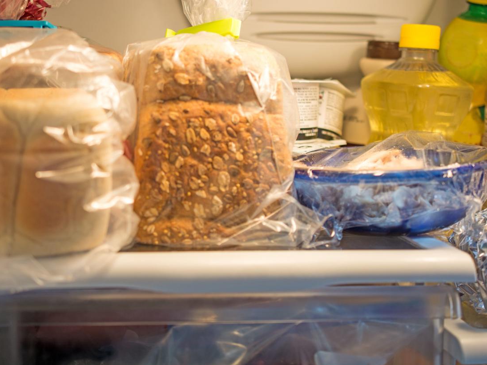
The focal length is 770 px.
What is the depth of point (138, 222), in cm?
55.6
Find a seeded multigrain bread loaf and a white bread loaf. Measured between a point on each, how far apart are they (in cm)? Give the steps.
Seeded multigrain bread loaf: pixel (208, 74), depth ≈ 56.3 cm
White bread loaf: pixel (23, 171), depth ≈ 51.0 cm
Offset in the image plane ≈ 14.1 cm
Depth offset = 56.3 - 51.0 = 5.3 cm
Distance = sqrt(offset in the image plane^2 + depth offset^2) = sqrt(14.1^2 + 5.3^2) = 15.1 cm
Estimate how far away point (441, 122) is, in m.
0.83
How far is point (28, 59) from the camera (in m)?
0.54
